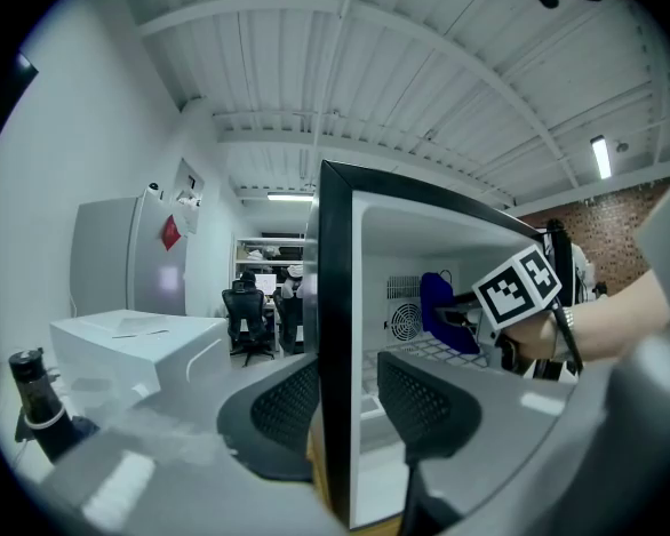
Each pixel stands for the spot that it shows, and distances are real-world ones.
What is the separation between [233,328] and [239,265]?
4.894 feet

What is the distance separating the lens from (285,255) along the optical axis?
342.0 centimetres

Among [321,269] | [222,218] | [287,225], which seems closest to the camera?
[321,269]

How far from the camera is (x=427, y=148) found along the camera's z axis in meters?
1.897

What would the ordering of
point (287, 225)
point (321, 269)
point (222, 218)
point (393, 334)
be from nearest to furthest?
point (321, 269), point (393, 334), point (222, 218), point (287, 225)

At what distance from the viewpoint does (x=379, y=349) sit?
0.325 m

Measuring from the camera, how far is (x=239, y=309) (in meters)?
1.945

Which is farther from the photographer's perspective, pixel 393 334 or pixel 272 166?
pixel 272 166

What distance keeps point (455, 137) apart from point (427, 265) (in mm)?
2436

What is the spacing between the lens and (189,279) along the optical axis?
60.35 inches

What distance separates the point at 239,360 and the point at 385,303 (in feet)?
8.128

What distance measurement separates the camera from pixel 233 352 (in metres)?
2.121

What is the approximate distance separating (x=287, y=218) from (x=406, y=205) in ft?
12.772

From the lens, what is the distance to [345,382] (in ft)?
0.339

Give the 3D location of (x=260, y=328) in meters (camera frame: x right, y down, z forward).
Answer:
(-0.948, 0.762, 2.042)

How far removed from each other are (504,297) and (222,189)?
333.1 centimetres

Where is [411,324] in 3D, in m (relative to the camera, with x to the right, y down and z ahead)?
(0.159, 0.119, 0.336)

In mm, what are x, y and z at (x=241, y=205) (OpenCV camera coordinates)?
(-2002, -1335, 3367)

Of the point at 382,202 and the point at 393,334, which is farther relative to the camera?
the point at 393,334

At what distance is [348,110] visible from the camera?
1.477 meters

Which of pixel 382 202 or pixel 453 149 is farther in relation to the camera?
pixel 453 149

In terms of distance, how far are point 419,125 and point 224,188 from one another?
3.003 m

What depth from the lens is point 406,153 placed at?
6.790 ft
